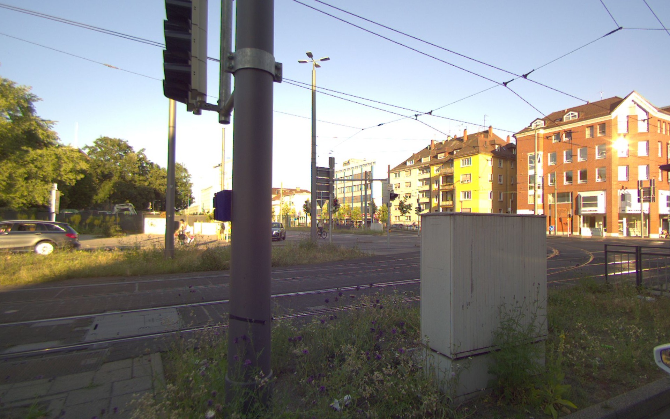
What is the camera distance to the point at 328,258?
501 inches

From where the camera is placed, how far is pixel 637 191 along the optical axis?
46.1 metres

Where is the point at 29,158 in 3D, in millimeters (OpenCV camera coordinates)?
(-48129, -7978, 53597)

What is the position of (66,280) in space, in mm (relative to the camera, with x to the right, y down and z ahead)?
(-6216, 1506, 7878)

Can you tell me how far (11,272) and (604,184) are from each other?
62650 millimetres

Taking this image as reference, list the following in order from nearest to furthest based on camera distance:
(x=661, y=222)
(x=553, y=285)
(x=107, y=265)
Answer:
(x=553, y=285)
(x=107, y=265)
(x=661, y=222)

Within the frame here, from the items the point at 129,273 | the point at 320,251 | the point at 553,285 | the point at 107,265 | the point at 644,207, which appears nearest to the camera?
the point at 553,285

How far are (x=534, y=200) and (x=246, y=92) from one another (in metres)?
64.7

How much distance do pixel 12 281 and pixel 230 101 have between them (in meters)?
9.04

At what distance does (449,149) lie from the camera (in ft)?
256

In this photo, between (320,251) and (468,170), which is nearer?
(320,251)

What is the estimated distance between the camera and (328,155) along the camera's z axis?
3063 cm

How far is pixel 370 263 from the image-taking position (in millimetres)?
11475

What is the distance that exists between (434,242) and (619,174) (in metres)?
61.5

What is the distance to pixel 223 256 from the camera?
12.3 meters

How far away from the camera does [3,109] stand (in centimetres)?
4317

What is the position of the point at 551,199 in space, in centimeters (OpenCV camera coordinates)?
(3513, -201, 5639)

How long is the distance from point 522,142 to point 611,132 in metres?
12.4

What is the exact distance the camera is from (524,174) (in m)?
59.0

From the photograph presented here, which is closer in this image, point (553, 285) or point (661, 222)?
point (553, 285)

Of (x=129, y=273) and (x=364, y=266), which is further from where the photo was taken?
(x=364, y=266)

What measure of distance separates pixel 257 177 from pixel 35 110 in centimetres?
6294

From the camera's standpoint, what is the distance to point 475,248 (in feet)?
8.94
